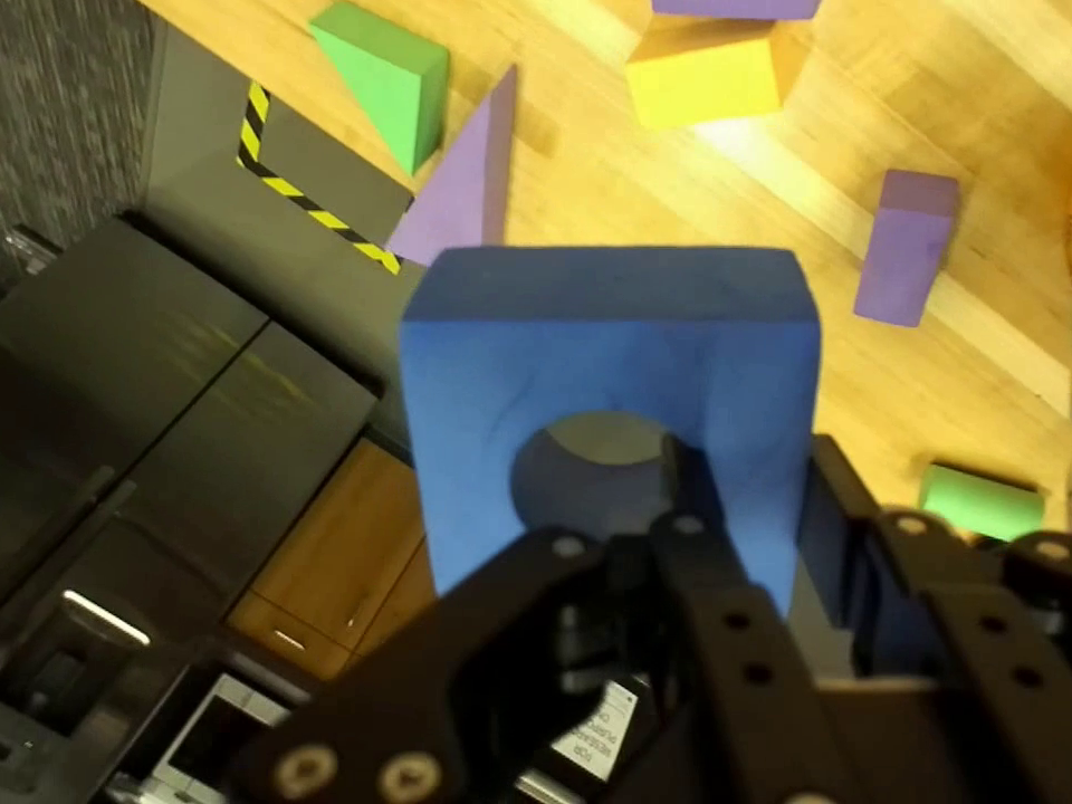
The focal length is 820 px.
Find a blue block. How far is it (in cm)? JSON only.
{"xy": [553, 333], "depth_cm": 14.5}
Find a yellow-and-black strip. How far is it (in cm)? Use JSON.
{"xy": [255, 115], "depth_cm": 192.1}
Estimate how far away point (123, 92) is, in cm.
203.0
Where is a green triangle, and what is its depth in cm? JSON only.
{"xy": [389, 63], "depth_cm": 46.2}
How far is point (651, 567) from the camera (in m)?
0.122
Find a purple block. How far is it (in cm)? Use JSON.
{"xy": [915, 219], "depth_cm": 41.6}
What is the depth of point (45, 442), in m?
2.009
